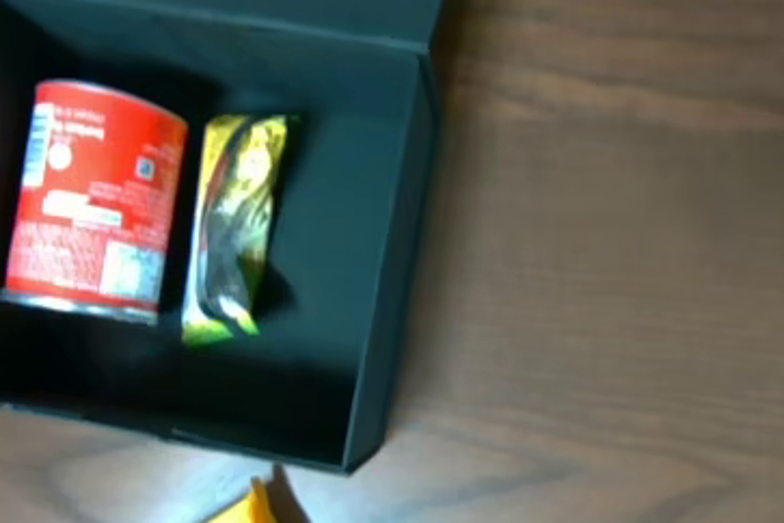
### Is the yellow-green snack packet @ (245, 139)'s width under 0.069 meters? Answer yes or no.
Yes.

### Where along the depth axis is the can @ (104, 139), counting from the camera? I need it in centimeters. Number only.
31.1

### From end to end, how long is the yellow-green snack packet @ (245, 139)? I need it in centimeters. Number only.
11.1

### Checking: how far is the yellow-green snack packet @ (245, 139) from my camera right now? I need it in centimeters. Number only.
33.4

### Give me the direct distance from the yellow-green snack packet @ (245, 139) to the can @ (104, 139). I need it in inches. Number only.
2.4

